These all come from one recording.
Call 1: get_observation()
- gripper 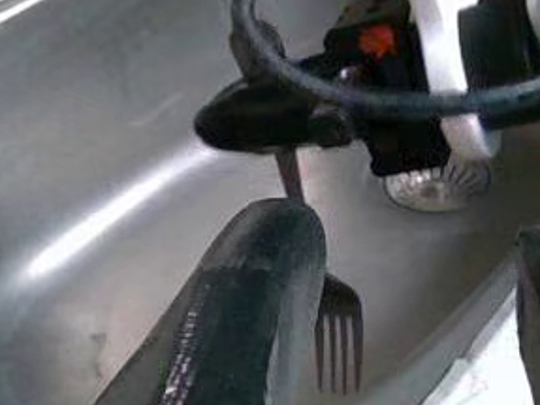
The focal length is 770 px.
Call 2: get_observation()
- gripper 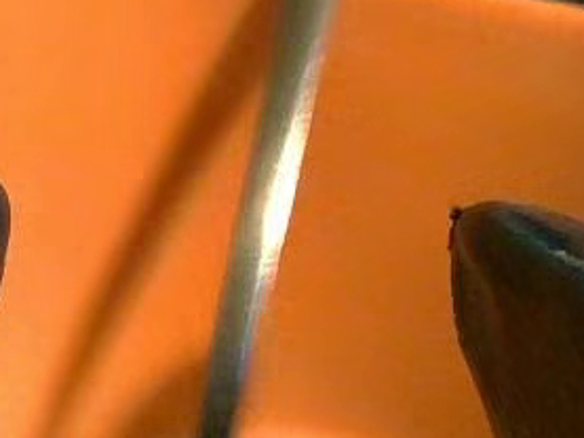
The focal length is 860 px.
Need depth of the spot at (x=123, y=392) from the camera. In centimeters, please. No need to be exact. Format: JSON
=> {"value_cm": 14}
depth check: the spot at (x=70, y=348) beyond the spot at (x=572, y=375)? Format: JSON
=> {"value": true}
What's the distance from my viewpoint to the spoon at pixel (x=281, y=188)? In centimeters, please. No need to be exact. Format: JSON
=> {"value_cm": 13}
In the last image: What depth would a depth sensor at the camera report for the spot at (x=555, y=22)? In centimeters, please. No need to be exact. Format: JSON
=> {"value_cm": 12}
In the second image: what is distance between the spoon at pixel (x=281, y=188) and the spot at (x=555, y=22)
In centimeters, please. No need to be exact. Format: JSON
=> {"value_cm": 4}
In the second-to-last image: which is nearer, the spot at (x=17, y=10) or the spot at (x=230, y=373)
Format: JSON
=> {"value": "spot at (x=230, y=373)"}
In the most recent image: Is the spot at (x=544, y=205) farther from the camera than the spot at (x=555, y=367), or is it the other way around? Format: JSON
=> {"value": "spot at (x=544, y=205)"}
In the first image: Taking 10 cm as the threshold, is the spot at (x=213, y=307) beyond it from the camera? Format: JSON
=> {"value": false}
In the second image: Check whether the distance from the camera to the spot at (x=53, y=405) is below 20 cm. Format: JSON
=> {"value": true}
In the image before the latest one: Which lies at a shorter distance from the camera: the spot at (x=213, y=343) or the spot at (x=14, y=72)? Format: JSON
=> {"value": "spot at (x=213, y=343)"}
